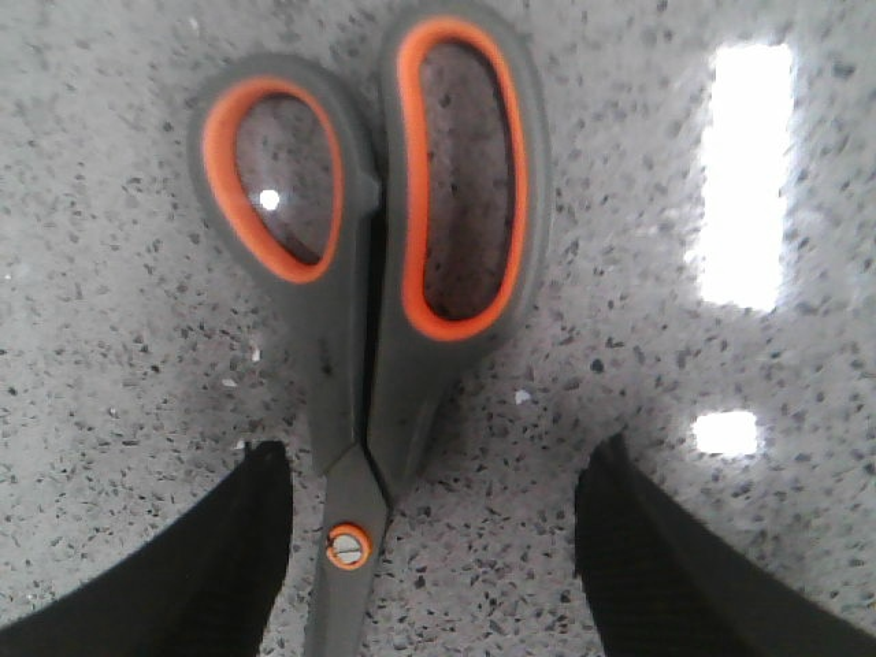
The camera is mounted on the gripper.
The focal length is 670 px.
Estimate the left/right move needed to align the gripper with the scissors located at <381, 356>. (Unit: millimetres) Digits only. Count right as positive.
-12

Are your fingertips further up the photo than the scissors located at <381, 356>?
no

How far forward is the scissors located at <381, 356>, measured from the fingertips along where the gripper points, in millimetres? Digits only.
34

